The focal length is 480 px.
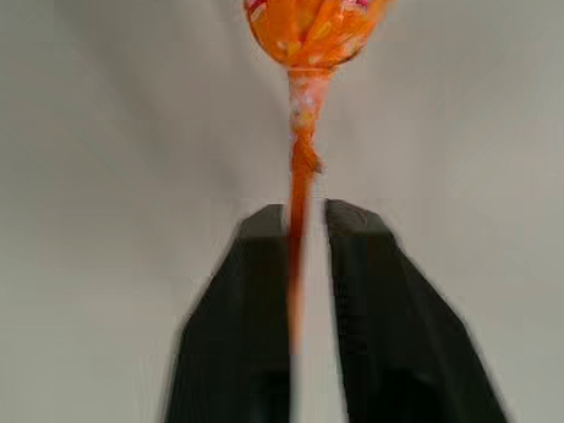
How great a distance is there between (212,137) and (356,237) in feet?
0.177

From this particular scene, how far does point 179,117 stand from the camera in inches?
4.63

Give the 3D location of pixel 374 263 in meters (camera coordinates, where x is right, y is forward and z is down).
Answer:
(0.014, 0.074, 0.008)

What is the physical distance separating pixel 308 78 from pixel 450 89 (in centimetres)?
3.9

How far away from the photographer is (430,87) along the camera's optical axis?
0.365ft

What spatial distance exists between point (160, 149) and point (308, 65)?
4.5 centimetres

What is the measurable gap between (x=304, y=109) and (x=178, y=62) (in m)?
0.039

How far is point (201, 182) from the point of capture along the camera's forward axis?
11.7 cm

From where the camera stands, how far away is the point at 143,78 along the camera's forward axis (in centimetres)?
11.6

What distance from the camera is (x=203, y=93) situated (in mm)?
117

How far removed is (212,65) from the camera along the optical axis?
11.6cm

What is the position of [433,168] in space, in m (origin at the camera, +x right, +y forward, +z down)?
(0.036, 0.115, -0.011)

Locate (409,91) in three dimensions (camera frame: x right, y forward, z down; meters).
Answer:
(0.030, 0.111, -0.028)

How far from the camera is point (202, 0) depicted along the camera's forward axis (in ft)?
0.374

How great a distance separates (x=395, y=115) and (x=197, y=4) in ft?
0.181

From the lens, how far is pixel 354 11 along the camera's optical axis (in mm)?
87

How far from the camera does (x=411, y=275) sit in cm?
7.3
